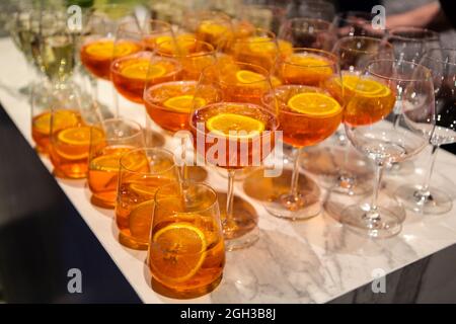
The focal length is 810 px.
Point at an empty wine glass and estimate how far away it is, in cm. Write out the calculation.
Pixel: (387, 135)
Opposite edges: (371, 236), (399, 62)
Span in the image = √((399 - 371)² + (236 - 62)²) = 176 px
Actual span ≈ 20.9 cm
Distance = focal length × actual span / span in the image = 810 × 20.9 / 176 = 96.2 cm
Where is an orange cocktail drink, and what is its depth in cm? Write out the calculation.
Pixel: (185, 241)
Opposite edges: (184, 298), (186, 183)
Span in the image = √((186 - 184)² + (298 - 183)²) = 115 px
Actual span ≈ 11.7 cm
Distance = focal length × actual span / span in the image = 810 × 11.7 / 115 = 82.4 cm
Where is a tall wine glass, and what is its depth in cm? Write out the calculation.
Pixel: (234, 134)
Opposite edges: (230, 63), (238, 247)
Span in the image = √((238 - 230)² + (247 - 63)²) = 184 px
Actual span ≈ 20.7 cm
Distance = focal length × actual span / span in the image = 810 × 20.7 / 184 = 91.1 cm
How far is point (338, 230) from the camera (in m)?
0.95
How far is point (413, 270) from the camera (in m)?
0.90
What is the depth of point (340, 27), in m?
1.24
